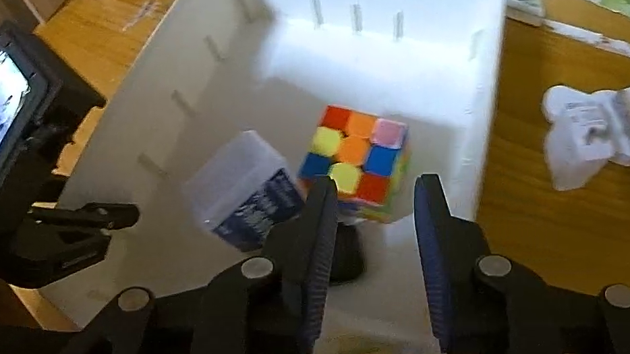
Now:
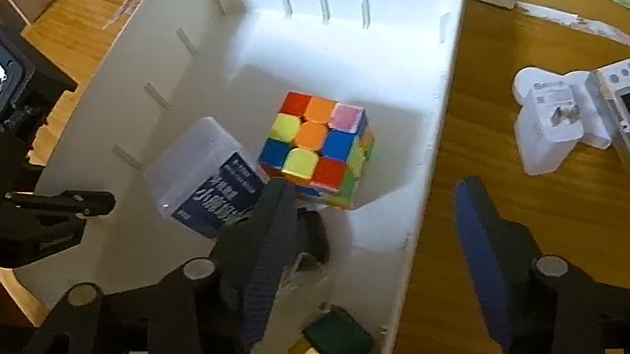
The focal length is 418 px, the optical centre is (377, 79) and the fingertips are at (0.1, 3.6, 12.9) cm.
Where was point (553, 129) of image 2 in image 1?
[586, 148]
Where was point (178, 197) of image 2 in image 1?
[220, 212]
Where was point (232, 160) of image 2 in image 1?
[277, 176]
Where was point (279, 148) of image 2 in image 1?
[320, 162]
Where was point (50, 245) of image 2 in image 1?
[73, 263]
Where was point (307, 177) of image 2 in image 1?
[350, 191]
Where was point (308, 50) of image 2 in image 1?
[338, 61]
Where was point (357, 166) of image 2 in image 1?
[397, 181]
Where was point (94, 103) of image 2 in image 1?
[120, 112]
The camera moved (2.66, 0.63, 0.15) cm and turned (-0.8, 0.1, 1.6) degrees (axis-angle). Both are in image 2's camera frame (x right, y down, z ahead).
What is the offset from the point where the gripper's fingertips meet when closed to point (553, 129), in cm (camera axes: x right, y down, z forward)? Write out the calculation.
In image 1: (586, 148)
Lens distortion: too large to triangulate
Depth by eye: about 25.0 cm
Right of the camera: about 11.3 cm
Down from the camera: about 3.2 cm
From the fingertips = (right, down, depth) - fingertips = (11.3, 3.2, 25.0) - (0.1, 3.6, 12.9) = (11.2, -0.4, 12.1) cm
Between the fingers? no
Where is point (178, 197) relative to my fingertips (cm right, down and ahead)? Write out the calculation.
In image 1: (220, 212)
Lens distortion: too large to triangulate
Depth by eye: about 20.3 cm
Right of the camera: about -10.9 cm
Down from the camera: about 6.4 cm
From the fingertips = (right, down, depth) - fingertips = (-10.9, 6.4, 20.3) - (0.1, 3.6, 12.9) = (-11.0, 2.8, 7.4) cm
Between the fingers? no
